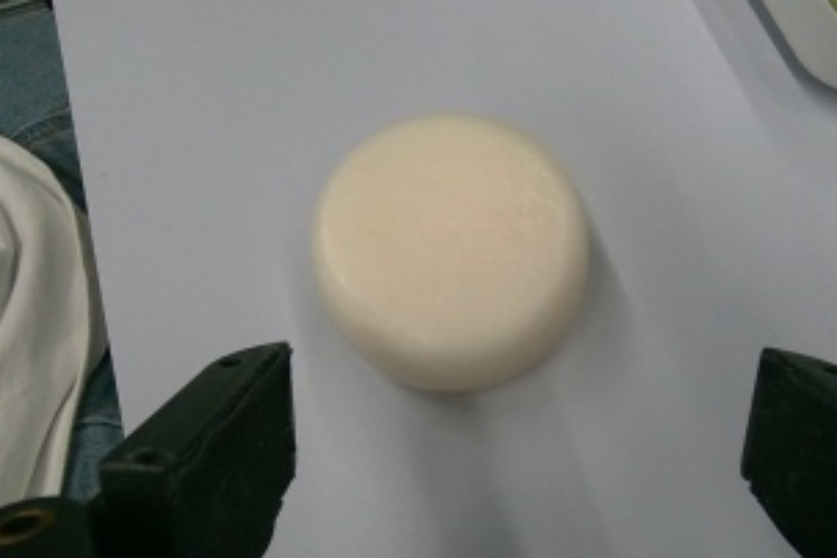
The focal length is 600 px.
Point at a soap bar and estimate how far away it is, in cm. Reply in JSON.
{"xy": [454, 249], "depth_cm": 13.6}
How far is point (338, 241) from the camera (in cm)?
13.8
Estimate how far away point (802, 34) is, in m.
0.167
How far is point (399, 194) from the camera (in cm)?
14.0
